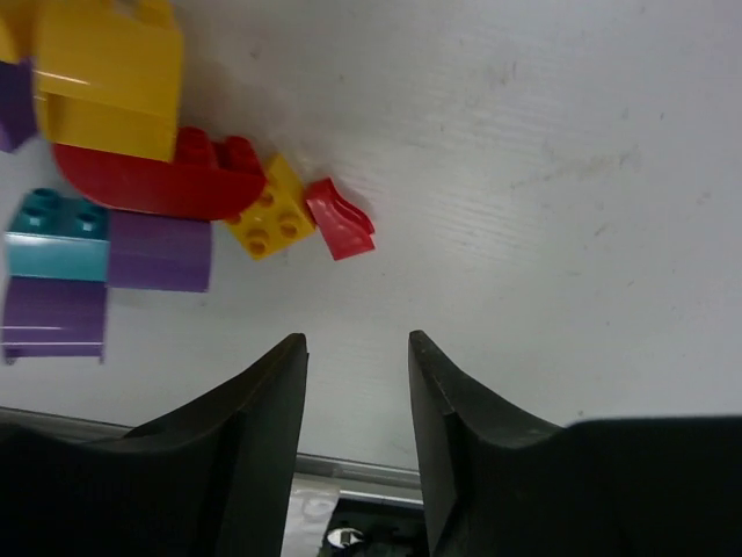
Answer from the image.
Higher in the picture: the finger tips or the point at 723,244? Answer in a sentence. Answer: In the picture, the point at 723,244 appears higher than the finger tips.
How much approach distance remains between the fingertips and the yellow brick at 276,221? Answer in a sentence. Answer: The forward distance from the fingertips along the gripper's axis to the yellow brick at 276,221 is 0.057 meters.
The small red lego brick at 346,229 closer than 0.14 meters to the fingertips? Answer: yep
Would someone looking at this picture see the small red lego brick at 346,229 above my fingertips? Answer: Yep.
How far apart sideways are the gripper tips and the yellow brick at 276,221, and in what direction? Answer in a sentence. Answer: The lateral shift required before the jaws line up with the yellow brick at 276,221 is 0.034 meters left.
